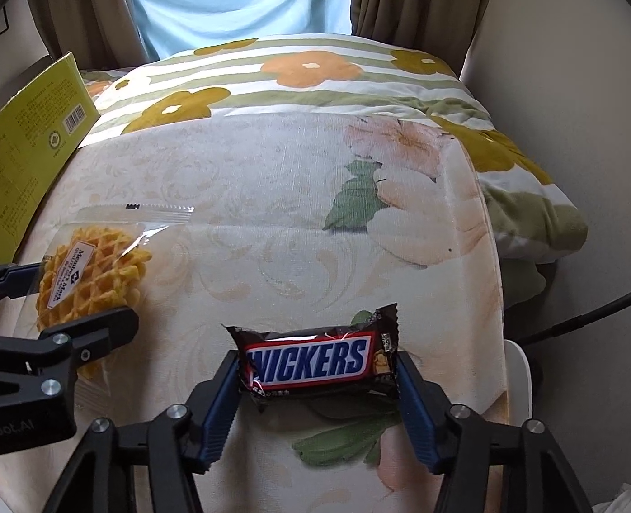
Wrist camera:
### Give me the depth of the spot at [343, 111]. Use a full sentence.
Measured from the camera, the spot at [343, 111] is 554 mm away.

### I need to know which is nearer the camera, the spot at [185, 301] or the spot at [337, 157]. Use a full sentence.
Between the spot at [185, 301] and the spot at [337, 157], the lens is nearest to the spot at [185, 301].

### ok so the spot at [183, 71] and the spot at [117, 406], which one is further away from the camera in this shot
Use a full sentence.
From the camera's viewpoint, the farther of the spot at [183, 71] and the spot at [117, 406] is the spot at [183, 71].

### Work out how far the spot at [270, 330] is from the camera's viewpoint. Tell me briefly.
The spot at [270, 330] sits 125 mm from the camera.

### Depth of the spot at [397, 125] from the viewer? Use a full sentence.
The spot at [397, 125] appears at a camera distance of 213 mm.

